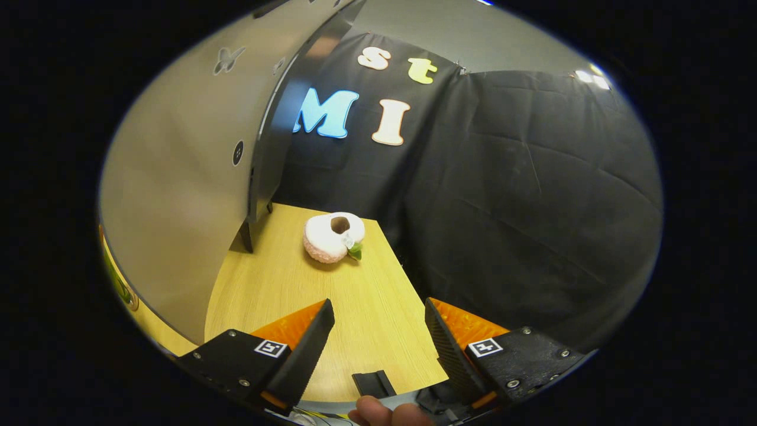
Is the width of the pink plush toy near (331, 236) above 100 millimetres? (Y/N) Y.
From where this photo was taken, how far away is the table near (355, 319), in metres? 0.35
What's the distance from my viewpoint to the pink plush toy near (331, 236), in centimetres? 46
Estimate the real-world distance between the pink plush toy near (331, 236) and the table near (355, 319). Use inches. 9
